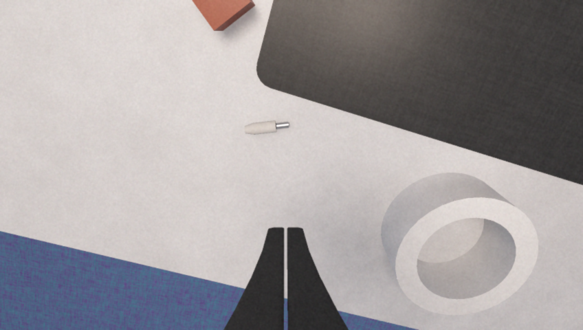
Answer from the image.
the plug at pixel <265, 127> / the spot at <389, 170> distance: 111 millimeters.
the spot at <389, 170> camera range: 294 millimeters.
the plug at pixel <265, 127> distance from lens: 271 millimeters.
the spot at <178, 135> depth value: 284 millimeters.
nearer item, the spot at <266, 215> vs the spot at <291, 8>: The spot at <291, 8>.
